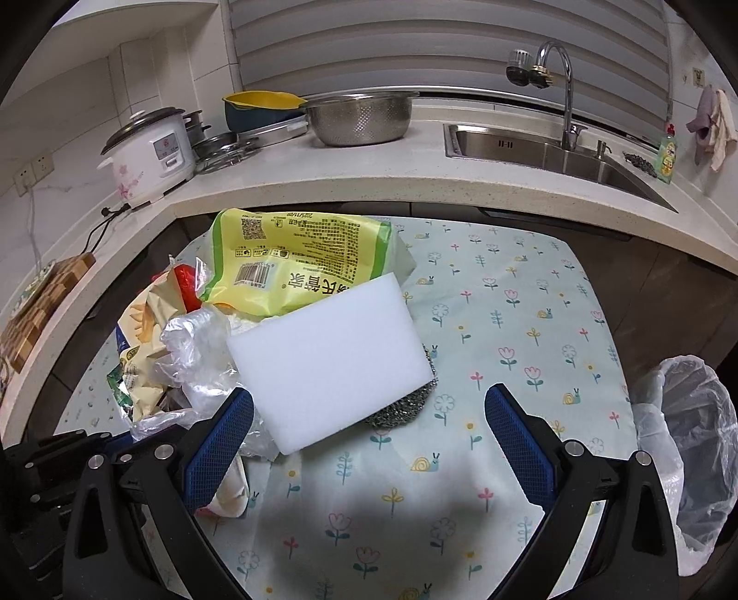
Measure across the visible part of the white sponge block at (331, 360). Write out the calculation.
Actual span ~ 6.8 cm
Edges: (308, 305), (358, 421)
Apparent span = sqrt((358 - 308)**2 + (421 - 305)**2) = 126 px
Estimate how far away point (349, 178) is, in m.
0.396
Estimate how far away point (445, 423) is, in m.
0.198
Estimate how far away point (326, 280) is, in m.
0.217
